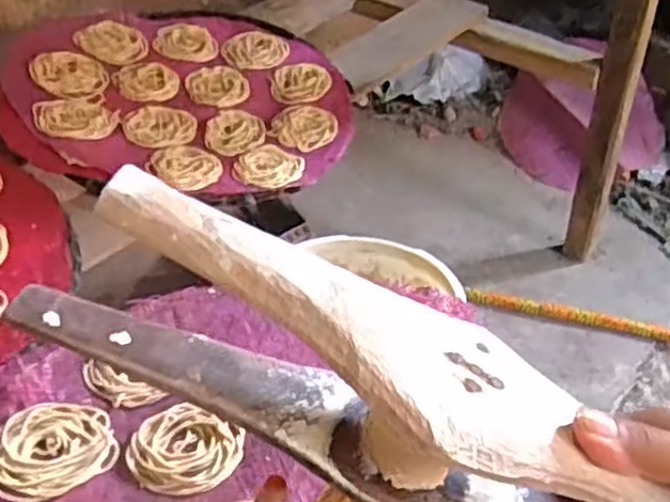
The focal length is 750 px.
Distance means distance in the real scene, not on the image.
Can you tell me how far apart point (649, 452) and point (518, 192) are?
1172mm

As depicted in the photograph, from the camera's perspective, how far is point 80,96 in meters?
0.869

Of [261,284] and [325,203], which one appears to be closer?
[261,284]

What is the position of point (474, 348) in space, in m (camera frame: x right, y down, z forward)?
(0.055, 0.038, 0.285)

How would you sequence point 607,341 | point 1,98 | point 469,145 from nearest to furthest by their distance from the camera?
point 1,98, point 607,341, point 469,145

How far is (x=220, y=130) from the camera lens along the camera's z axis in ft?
2.820

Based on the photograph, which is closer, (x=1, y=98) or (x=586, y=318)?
(x=1, y=98)

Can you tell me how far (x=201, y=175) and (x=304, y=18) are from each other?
1.456ft

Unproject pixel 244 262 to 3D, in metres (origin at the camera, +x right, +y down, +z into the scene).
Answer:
(-0.031, 0.004, 0.272)

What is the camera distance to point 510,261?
1.223 meters

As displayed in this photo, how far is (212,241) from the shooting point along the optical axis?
27.4 centimetres

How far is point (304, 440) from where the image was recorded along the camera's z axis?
0.299 metres

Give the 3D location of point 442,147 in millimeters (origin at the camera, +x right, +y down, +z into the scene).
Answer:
(222, -208, 1524)

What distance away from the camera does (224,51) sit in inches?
38.17

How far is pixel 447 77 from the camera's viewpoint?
159.0cm

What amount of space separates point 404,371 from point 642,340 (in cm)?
89.4

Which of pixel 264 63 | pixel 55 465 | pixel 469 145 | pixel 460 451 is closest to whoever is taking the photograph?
pixel 460 451

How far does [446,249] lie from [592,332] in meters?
0.297

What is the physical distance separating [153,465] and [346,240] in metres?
0.450

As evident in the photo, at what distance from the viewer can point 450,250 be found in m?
1.259

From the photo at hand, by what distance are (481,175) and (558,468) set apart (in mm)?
1217

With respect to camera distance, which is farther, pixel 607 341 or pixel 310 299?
pixel 607 341

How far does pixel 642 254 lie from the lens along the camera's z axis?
1.230 meters
